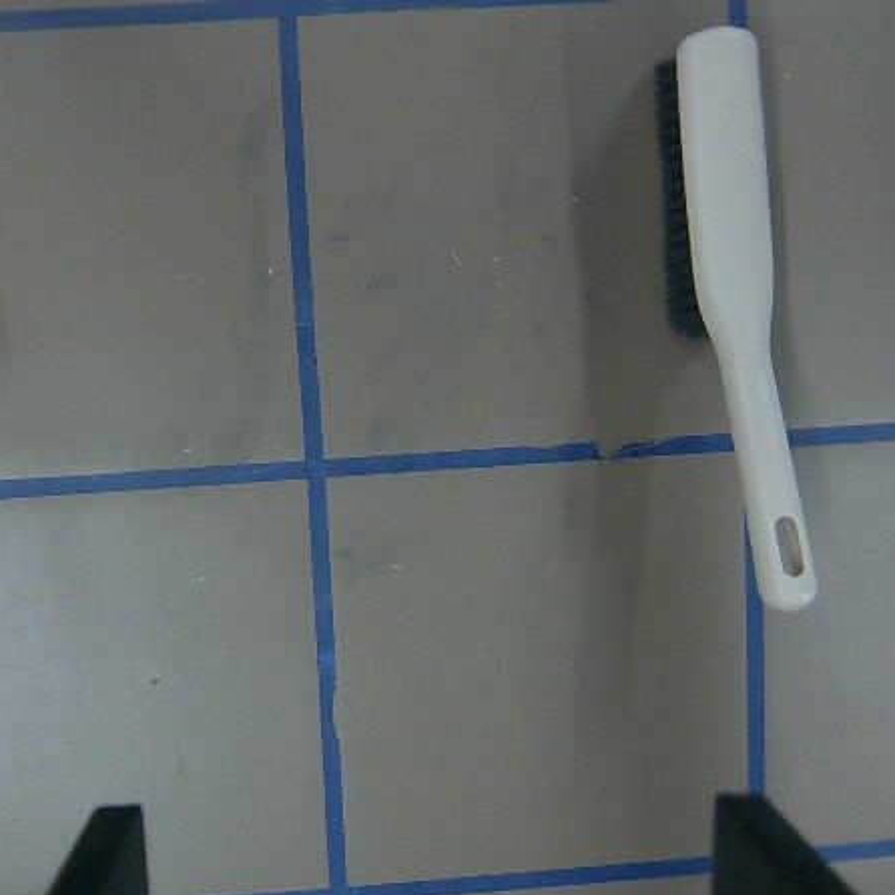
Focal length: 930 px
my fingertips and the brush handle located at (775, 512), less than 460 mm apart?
yes

